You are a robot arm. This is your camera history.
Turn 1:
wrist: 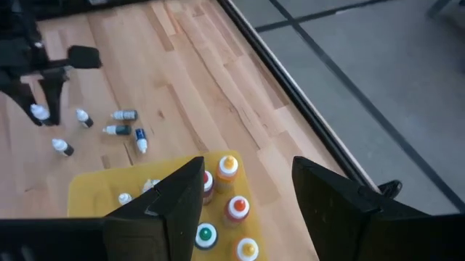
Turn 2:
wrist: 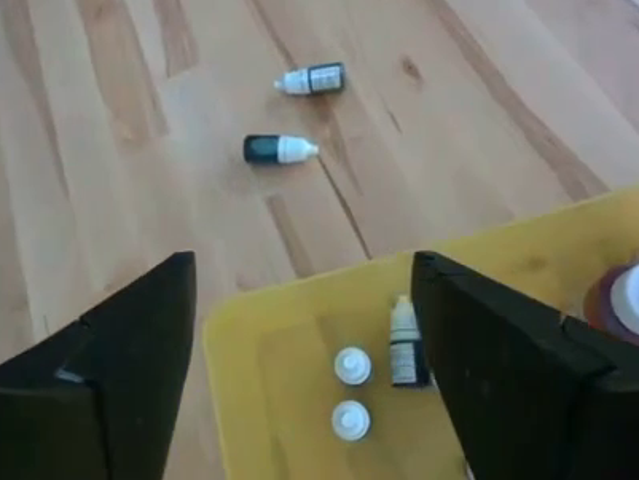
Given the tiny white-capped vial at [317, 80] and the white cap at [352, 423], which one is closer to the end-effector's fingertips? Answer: The white cap
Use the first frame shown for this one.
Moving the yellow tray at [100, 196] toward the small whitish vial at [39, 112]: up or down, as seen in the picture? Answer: Up
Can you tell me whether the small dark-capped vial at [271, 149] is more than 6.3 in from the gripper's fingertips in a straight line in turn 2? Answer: Yes
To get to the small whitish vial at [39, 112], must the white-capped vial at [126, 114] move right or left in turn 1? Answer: Left
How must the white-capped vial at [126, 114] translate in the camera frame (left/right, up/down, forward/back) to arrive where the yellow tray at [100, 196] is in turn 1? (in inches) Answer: Left: 0.7 in; down: 5.5 in; back: 2.4 in
